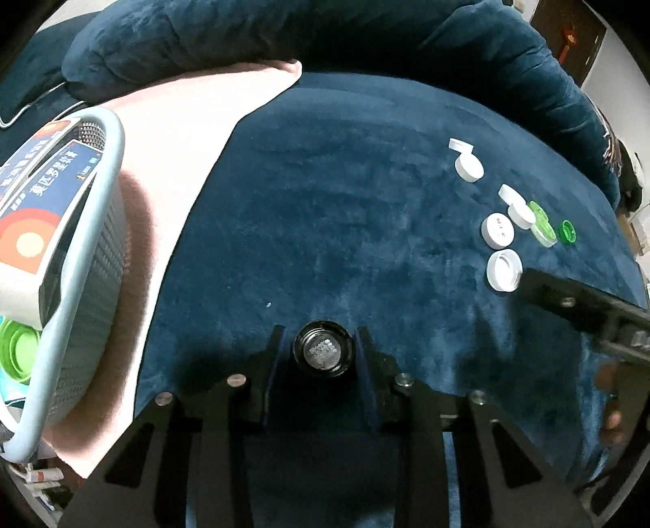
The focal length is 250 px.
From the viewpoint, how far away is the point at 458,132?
11.01 inches

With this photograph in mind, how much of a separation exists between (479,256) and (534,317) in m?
0.074

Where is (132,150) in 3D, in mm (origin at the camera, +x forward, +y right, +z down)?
(178, -197, -124)

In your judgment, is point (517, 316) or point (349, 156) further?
point (349, 156)

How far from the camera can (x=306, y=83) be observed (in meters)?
0.293

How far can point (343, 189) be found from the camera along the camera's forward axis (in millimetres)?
181

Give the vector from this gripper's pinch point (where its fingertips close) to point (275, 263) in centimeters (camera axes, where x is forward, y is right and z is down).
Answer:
(1.8, -2.9, -3.9)

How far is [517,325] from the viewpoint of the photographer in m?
0.145

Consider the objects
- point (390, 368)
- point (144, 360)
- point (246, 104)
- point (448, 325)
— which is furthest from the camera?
point (246, 104)

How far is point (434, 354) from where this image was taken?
0.438 feet

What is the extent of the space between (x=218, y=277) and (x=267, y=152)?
11.8 centimetres

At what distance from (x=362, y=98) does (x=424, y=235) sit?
24.5cm

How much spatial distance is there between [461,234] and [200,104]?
1.054 feet

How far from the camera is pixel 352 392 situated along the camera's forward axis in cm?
12.0

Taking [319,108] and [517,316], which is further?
[319,108]

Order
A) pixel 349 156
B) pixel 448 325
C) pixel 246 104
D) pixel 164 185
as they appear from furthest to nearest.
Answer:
1. pixel 246 104
2. pixel 349 156
3. pixel 164 185
4. pixel 448 325

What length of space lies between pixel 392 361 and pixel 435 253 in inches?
3.93

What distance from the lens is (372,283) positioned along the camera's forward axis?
15.0cm

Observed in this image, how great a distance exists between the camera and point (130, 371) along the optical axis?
0.344 ft

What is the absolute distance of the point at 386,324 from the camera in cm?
13.9

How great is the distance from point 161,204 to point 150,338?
0.328 feet

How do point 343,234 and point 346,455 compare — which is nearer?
point 346,455

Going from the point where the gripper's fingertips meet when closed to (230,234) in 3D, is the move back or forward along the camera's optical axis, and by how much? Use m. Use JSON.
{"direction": "forward", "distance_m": 0.023}

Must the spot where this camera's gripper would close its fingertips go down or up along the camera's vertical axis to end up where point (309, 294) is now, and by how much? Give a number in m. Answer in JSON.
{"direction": "up", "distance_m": 0.022}

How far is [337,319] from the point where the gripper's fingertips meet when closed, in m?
0.013

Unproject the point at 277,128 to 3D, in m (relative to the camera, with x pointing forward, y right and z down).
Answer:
(0.214, -0.046, -0.141)

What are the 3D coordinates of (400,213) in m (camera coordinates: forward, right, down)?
(0.176, 0.057, -0.043)
